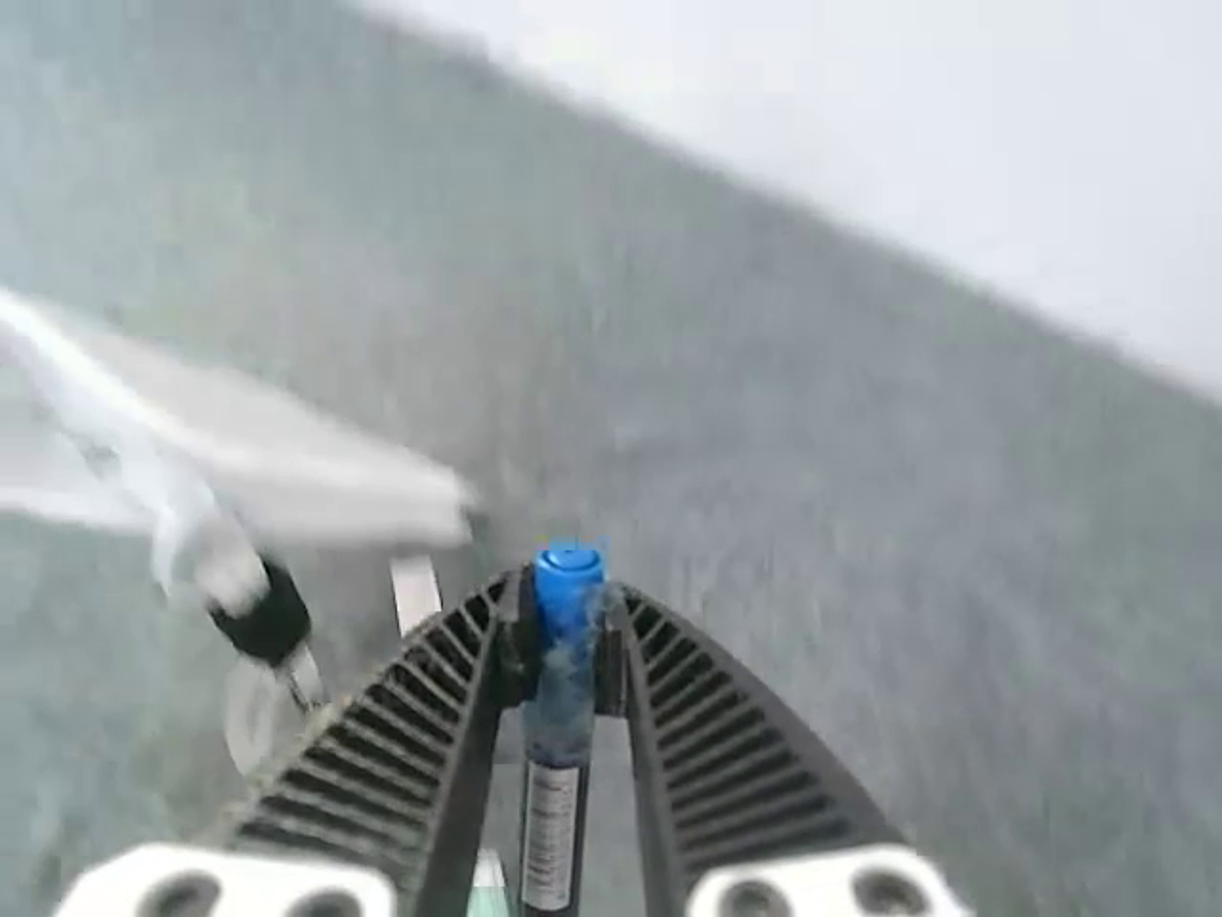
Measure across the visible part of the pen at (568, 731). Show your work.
Real size: about 1.0 cm
Edge pixels: (526, 728), (593, 733)
Size in the image = sqrt((593 - 526)^2 + (733 - 728)^2) = 67 px
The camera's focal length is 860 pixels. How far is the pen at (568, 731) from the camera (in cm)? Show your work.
Depth = focal length * real size / size in the image = 860 * 1.0 / 67 = 12.8 cm
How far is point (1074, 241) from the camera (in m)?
0.417
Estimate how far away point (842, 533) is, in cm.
36.5
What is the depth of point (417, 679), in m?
0.105
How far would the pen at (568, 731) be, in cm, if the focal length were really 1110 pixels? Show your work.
Depth = focal length * real size / size in the image = 1110 * 1.0 / 67 = 16.6 cm
